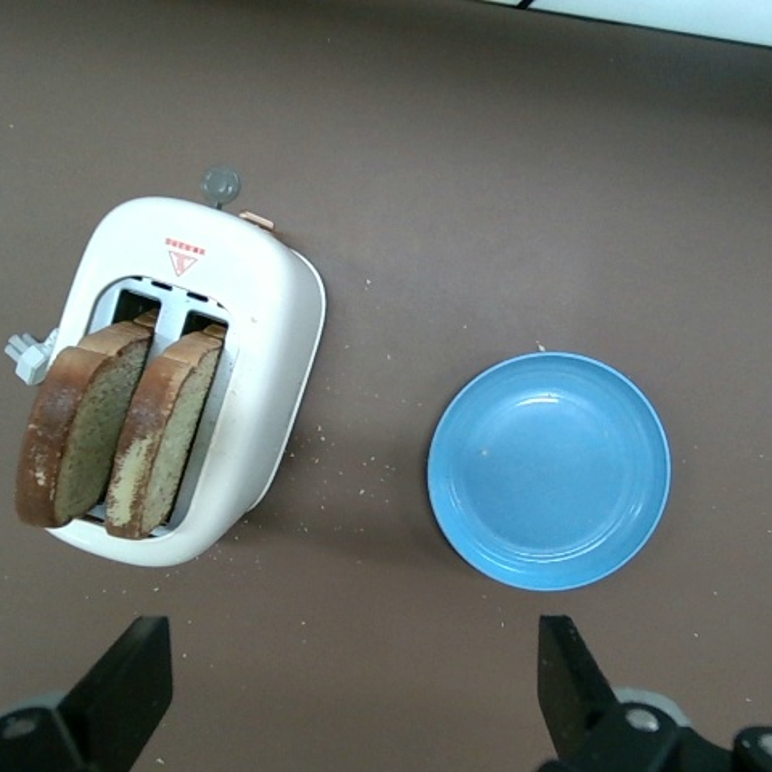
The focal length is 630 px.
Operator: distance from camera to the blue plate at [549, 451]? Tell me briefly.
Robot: Roughly 20.6 in from the viewpoint.
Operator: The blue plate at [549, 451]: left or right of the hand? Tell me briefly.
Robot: Right, that's it.
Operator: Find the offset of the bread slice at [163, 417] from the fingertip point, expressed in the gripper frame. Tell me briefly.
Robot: Looks like 3.9 in left, 1.5 in up and 5.2 in forward.
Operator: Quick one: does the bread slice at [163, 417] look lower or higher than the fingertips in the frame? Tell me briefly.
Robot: In the frame, the bread slice at [163, 417] appears higher than the fingertips.
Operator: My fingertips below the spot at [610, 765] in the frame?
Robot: No.
